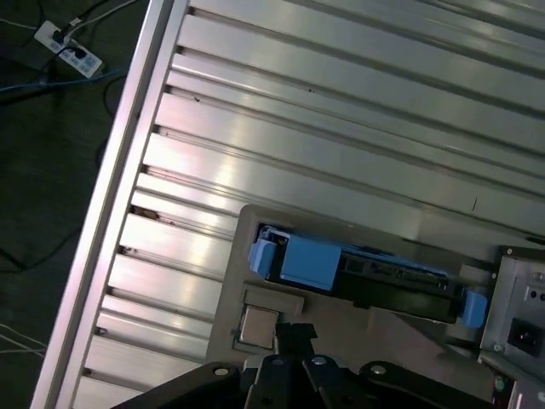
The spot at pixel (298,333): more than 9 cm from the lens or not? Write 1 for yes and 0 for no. 1
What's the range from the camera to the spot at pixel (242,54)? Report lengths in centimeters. About 32.7 cm.
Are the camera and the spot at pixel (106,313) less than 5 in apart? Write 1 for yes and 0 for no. 0
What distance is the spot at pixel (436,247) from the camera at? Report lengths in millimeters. About 328 mm.
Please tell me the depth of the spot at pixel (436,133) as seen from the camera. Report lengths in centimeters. About 33.1 cm.
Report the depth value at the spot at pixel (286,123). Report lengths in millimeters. About 327 mm.
